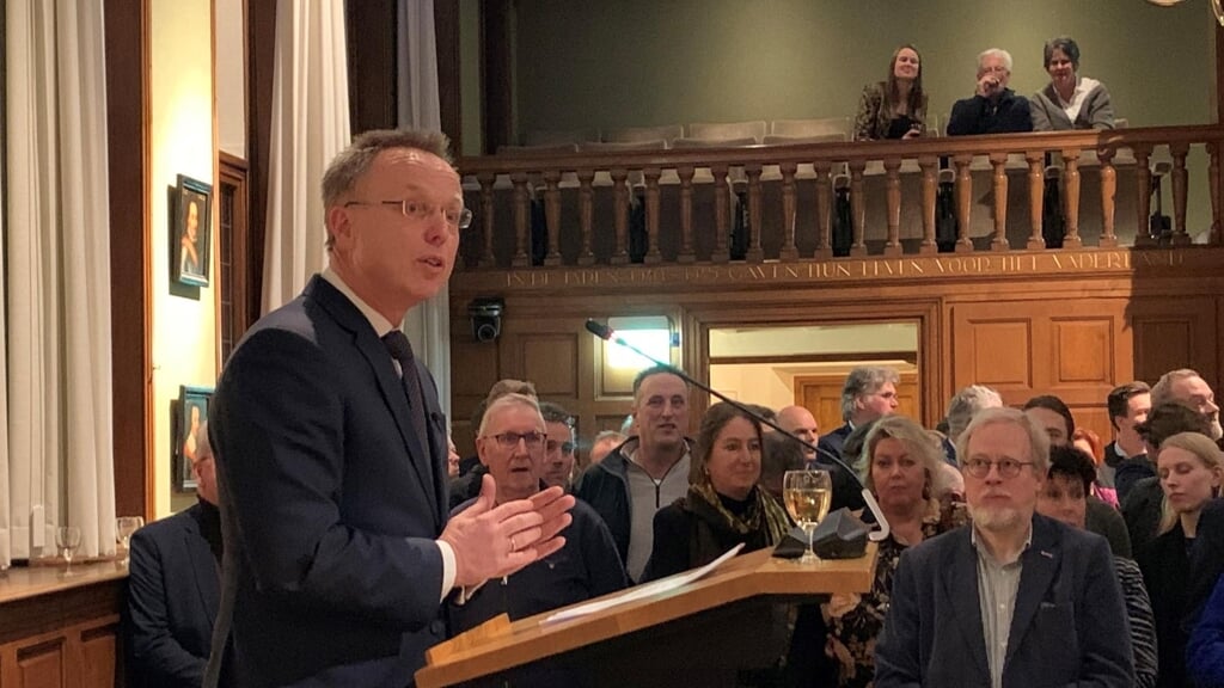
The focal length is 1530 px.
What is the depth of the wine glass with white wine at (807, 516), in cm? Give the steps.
Opposite edges: (806, 469), (806, 562)
Physical size ≈ 16.9 cm
Size in the image = 562 - 469 = 93 px
Depth = focal length * physical size / size in the image = 1530 * 16.9 / 93 = 278.0 cm
